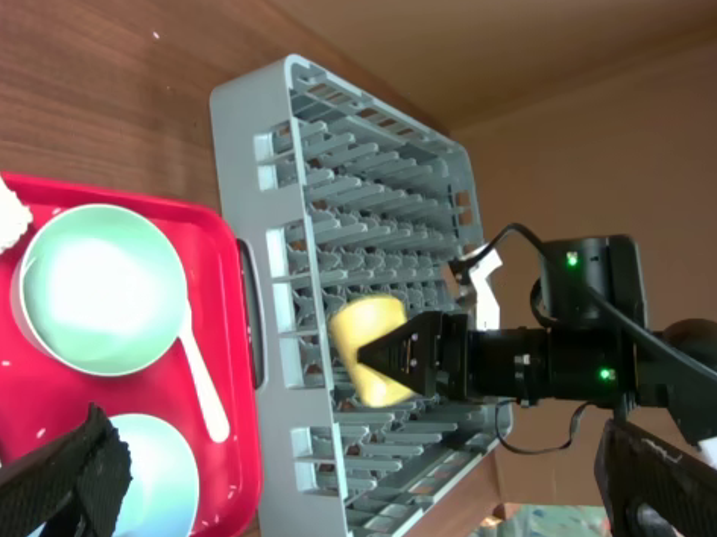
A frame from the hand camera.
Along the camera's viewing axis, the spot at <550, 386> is 35.8 cm out.
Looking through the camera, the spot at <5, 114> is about 34.9 cm away.
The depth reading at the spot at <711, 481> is 6.7 cm.
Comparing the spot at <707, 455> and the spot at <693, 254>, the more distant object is the spot at <693, 254>.
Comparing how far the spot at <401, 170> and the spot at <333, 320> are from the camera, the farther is the spot at <401, 170>.
